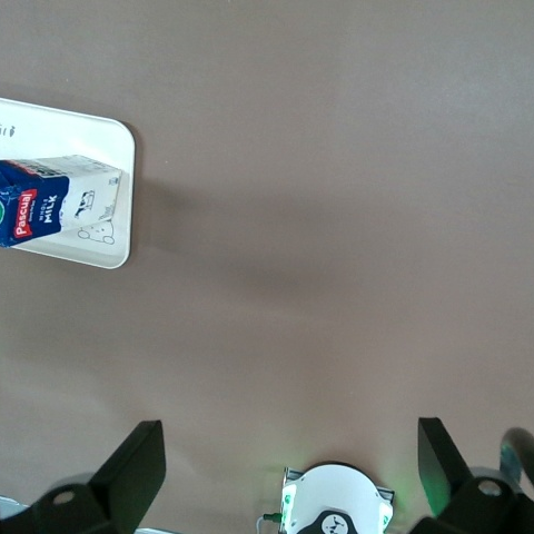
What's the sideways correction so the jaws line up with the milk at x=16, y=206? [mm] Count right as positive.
-310

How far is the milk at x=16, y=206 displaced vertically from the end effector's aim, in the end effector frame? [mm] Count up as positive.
+92

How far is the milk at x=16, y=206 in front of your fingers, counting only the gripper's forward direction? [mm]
306

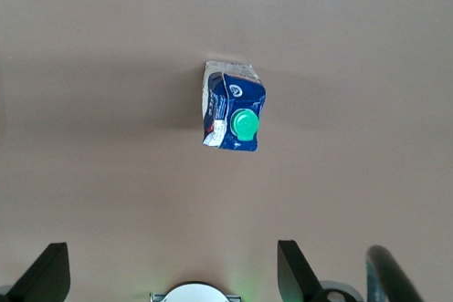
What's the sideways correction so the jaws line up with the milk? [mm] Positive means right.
+54

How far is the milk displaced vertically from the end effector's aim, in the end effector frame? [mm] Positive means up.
+45

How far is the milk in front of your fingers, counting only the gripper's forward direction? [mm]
252

